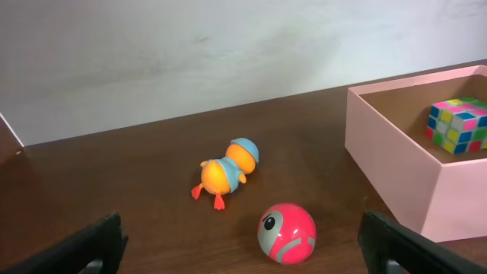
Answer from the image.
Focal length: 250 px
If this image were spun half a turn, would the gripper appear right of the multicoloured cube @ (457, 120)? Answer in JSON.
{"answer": "yes"}

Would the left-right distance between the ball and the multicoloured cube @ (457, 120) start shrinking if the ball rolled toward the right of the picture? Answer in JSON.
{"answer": "yes"}

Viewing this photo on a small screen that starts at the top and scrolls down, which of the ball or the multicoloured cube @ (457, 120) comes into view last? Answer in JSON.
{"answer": "the ball"}

